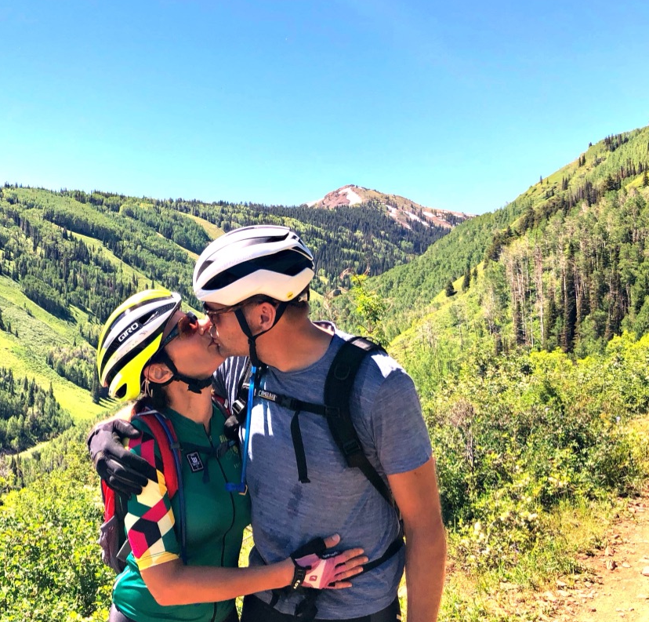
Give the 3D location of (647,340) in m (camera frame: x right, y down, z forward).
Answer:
(21.29, 1.97, 36.28)

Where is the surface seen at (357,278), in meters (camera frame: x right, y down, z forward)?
(1.35, -1.31, 22.18)

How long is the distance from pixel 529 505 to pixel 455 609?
3472 millimetres

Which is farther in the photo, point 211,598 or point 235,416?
point 235,416

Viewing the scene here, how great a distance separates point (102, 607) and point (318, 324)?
41.3 ft

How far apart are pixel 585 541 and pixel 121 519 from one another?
28.7ft

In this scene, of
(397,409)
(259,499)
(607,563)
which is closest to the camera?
(397,409)

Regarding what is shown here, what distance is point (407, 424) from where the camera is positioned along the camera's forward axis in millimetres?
2623

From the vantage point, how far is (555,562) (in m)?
8.77

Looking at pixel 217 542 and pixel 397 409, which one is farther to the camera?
pixel 217 542

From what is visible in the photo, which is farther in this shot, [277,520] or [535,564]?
[535,564]

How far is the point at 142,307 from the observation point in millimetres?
3264

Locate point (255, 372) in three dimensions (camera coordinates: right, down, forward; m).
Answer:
(-0.40, 0.36, 3.13)

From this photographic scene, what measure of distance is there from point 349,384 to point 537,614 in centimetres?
694

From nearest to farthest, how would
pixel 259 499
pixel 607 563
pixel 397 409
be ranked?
pixel 397 409 → pixel 259 499 → pixel 607 563

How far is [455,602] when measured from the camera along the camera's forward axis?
8.22 m

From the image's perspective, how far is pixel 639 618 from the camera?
734cm

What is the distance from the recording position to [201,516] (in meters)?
2.95

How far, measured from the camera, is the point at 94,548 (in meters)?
17.4

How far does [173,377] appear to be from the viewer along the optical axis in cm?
321

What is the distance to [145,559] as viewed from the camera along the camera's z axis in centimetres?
270

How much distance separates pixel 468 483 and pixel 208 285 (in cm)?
1348

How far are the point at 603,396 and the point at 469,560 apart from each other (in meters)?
12.1
